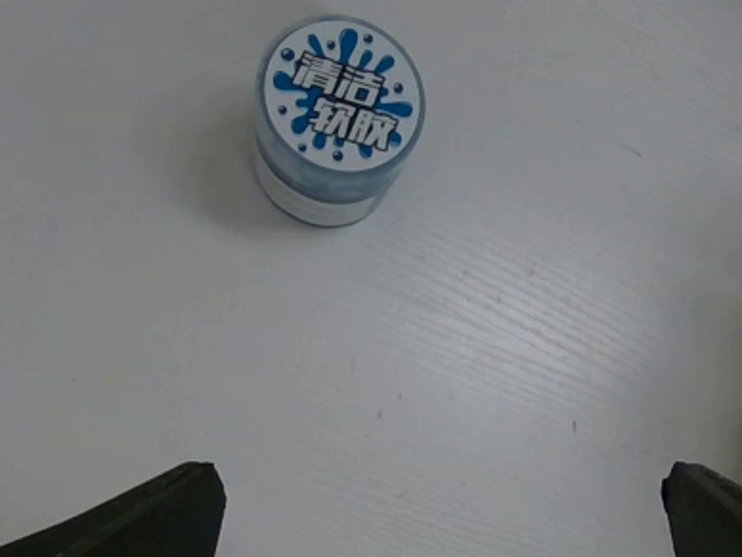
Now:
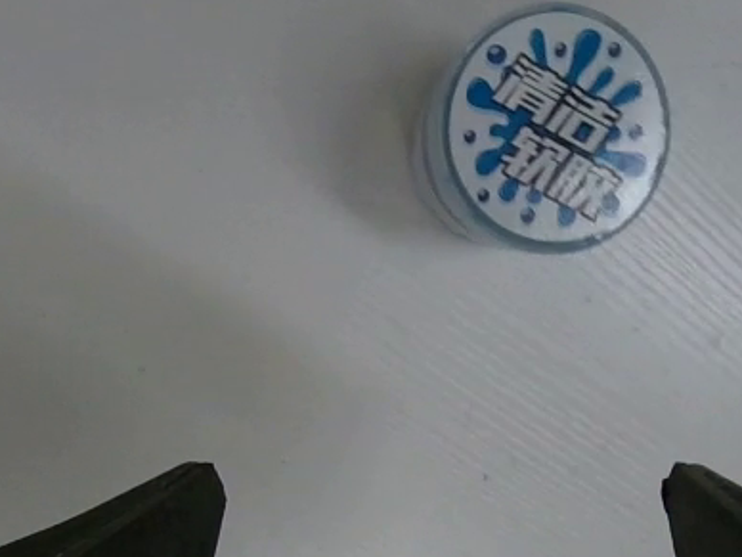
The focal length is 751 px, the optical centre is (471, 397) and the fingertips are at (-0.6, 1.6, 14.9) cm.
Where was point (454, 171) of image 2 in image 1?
[277, 134]
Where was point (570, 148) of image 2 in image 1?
[356, 106]
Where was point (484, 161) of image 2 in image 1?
[297, 124]
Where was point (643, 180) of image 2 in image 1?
[413, 118]
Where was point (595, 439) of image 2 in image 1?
[460, 359]
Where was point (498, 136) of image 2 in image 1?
[302, 107]
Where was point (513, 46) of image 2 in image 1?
[298, 47]
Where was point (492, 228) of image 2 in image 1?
[315, 168]
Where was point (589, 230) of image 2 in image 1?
[385, 158]
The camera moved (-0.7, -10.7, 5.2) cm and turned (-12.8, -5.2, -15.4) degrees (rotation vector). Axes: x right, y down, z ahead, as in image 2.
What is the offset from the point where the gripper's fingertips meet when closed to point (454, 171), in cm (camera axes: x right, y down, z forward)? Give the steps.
In image 1: (277, 134)
Lens distortion: small
With the camera's turn undone = (277, 134) rotated by (12.8, 5.2, 15.4) degrees = (437, -106)
Parallax in y = -106 − 171 = -277 px
Pixels from centre = -106 − 397 = -503 px
Depth = (focal length × move down − pixels from centre × move ahead) / parallax = (751 × (-10.7) − (-503) × 5.2) / (-277) = (-8035.7 − (-2615.6)) / (-277) = -5420.1 / (-277) = 19.6 cm
Right of the camera = (x − centre x) × depth / focal length = (454 − 471) × 19.6 / 751 = -0.4 cm
Down from the camera = (y − centre y) × depth / focal length = (171 − 397) × 19.6 / 751 = -5.9 cm
From the fingertips = (right, down, depth) − fingertips = (-0.4, -5.9, 19.6) − (-0.6, 1.6, 14.9) = (0.2, -7.5, 4.7) cm
Would the fingertips close on that exact spot? no
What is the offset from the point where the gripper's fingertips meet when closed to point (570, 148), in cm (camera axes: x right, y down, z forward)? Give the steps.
In image 1: (356, 106)
Lens distortion: small
With the camera's turn undone = (356, 106) rotated by (12.8, 5.2, 15.4) degrees = (530, -119)
Parallax in y = -119 − 148 = -267 px
Pixels from centre = -119 − 397 = -516 px
Depth = (focal length × move down − pixels from centre × move ahead) / parallax = (751 × (-10.7) − (-516) × 5.2) / (-267) = (-8035.7 − (-2683.2)) / (-267) = -5352.5 / (-267) = 20.0 cm
Right of the camera = (x − centre x) × depth / focal length = (570 − 471) × 20.0 / 751 = 2.6 cm
Down from the camera = (y − centre y) × depth / focal length = (148 − 397) × 20.0 / 751 = -6.6 cm
From the fingertips = (right, down, depth) − fingertips = (2.6, -6.6, 20.0) − (-0.6, 1.6, 14.9) = (3.2, -8.2, 5.1) cm
Would the fingertips close on that exact spot? no
